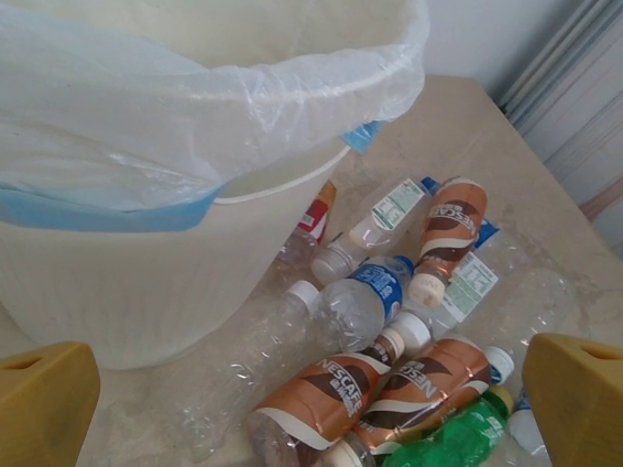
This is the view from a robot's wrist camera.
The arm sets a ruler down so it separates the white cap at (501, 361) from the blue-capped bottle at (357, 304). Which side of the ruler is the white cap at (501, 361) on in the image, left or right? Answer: Right.
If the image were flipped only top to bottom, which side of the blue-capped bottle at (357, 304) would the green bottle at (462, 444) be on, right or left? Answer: Right.
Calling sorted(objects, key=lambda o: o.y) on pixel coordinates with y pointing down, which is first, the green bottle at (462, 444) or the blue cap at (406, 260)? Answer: The blue cap.
